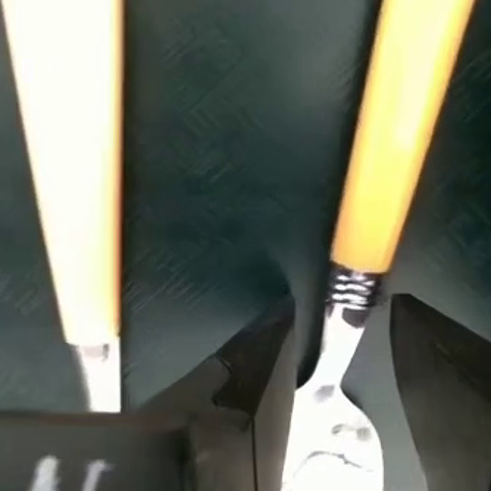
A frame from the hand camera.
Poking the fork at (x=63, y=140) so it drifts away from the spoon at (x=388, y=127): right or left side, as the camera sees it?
right
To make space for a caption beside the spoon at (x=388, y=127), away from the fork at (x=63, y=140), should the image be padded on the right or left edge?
right
